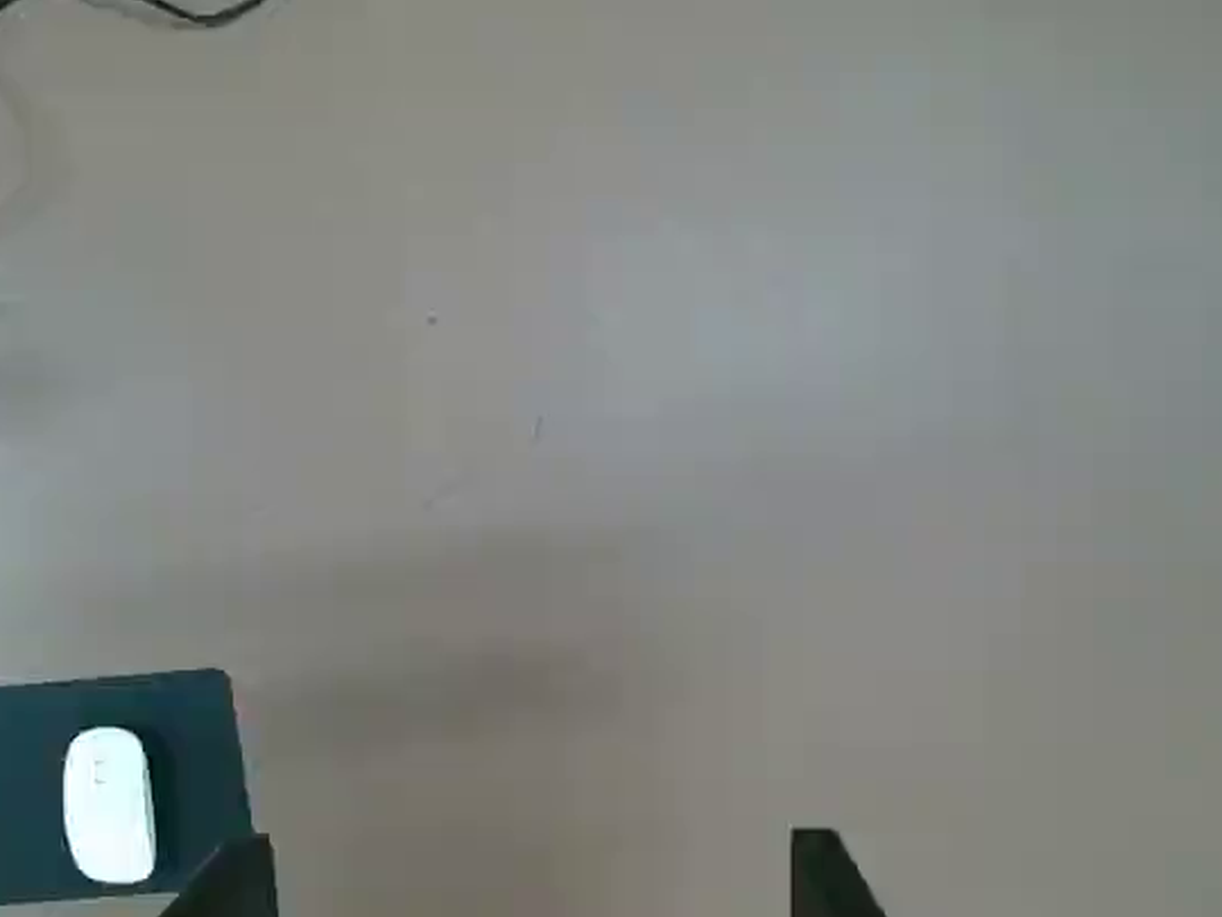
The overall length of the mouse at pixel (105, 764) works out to 4 inches.
